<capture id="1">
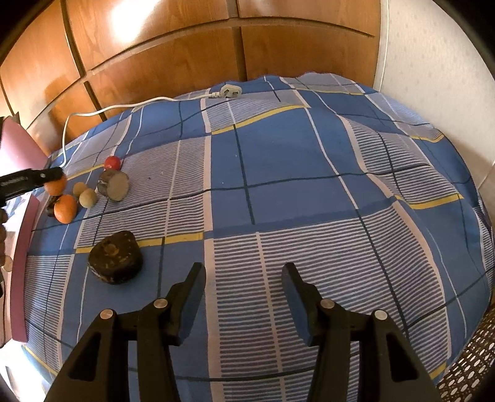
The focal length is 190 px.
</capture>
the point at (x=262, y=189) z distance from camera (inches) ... 7
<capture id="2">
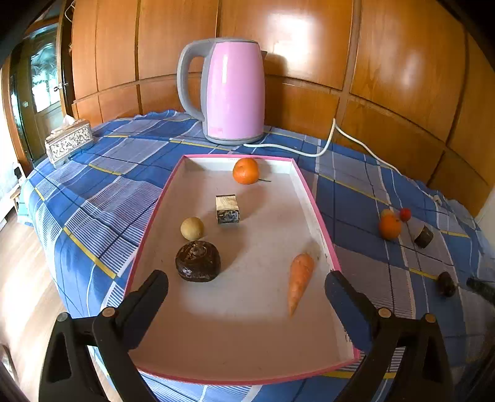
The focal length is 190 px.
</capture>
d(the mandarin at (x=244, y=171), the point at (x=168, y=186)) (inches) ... 4
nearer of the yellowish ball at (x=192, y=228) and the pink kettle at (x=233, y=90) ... yellowish ball
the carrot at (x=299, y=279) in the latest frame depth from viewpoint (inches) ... 6
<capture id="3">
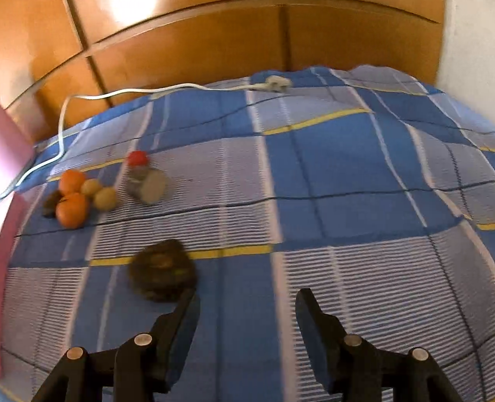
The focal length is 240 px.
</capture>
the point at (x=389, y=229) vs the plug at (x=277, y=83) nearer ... point at (x=389, y=229)
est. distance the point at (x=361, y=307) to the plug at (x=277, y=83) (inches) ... 12
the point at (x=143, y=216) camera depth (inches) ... 8
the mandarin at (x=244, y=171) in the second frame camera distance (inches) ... 10
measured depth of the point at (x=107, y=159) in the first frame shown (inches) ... 8
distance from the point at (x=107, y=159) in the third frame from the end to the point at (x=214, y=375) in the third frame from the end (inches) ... 11
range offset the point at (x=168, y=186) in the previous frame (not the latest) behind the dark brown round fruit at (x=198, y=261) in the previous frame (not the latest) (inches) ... 3
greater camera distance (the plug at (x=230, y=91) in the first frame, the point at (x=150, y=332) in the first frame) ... plug at (x=230, y=91) in the first frame
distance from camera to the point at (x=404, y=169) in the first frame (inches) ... 6
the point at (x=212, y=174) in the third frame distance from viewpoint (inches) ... 9
